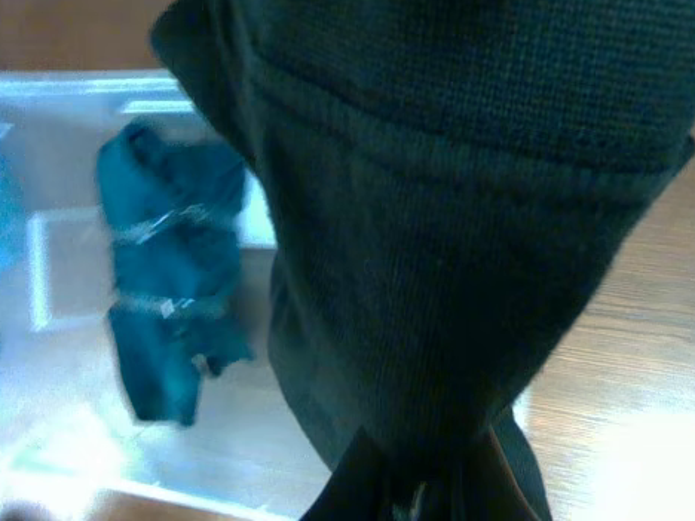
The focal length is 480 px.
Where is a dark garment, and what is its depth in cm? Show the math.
Location: (170, 184)
Opposite edges: (170, 145), (179, 422)
Size in pixels = √((179 − 170)² + (422 − 145)²) = 277 px
True size ≈ 21.8 cm
Distance from the camera = focal length × true size ÷ size in pixels = 480 × 21.8 ÷ 277 = 37.8 cm
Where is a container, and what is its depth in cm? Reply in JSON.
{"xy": [235, 466], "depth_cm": 46.2}
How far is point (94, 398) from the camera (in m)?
0.50
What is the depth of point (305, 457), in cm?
44.3
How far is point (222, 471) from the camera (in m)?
0.47
